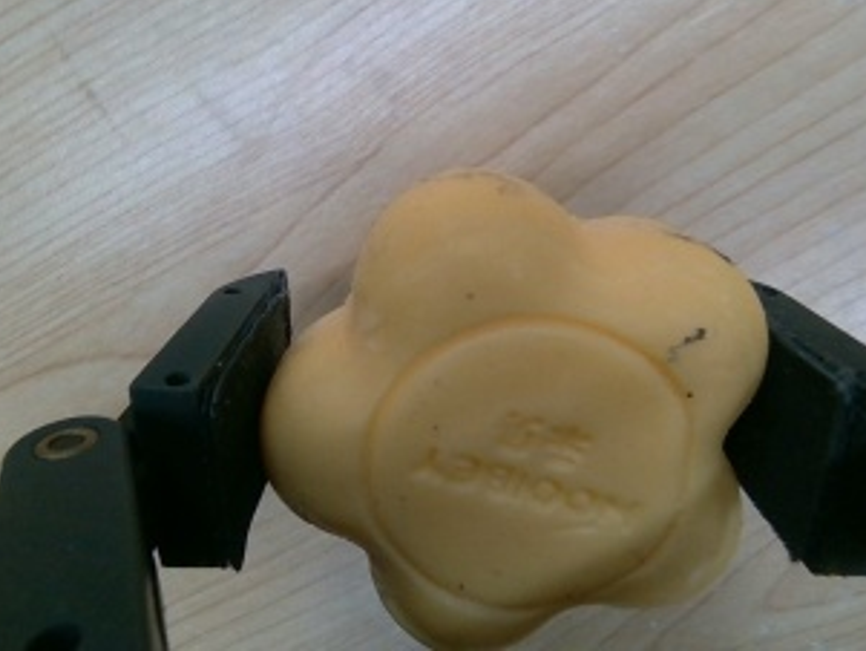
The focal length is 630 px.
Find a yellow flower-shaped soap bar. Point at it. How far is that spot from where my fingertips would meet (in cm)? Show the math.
Where the fingertips would meet: pixel (479, 347), depth ≈ 11.4 cm
Yellow flower-shaped soap bar: pixel (507, 398), depth ≈ 6.1 cm
Ahead = object depth - fingertip depth = 6.1 - 11.4 = -5.3 cm
Right of the fingertips ≈ -0.2 cm
Down from the fingertips ≈ 0.2 cm
Total distance = √(ahead² + right² + down²) = √((-5.3)² + (-0.2)² + 0.2²) = 5.3 cm
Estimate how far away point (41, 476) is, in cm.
6.2
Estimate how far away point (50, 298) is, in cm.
12.8
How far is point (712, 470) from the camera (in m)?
0.07
